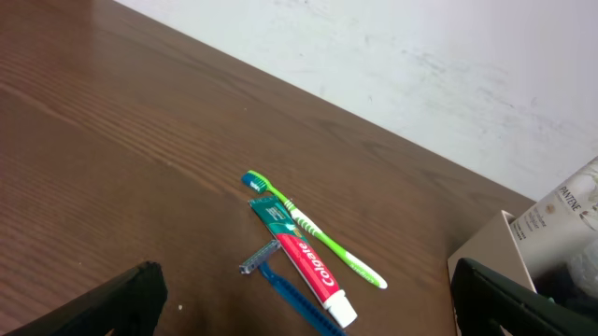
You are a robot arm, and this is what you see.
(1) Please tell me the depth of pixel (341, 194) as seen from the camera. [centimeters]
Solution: Approx. 38.8 centimeters.
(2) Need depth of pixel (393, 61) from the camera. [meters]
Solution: Approx. 0.531 meters.
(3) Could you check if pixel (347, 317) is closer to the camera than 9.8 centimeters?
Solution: No.
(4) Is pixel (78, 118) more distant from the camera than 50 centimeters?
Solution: No.
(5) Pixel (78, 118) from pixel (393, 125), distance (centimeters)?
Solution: Approx. 50.1 centimeters.
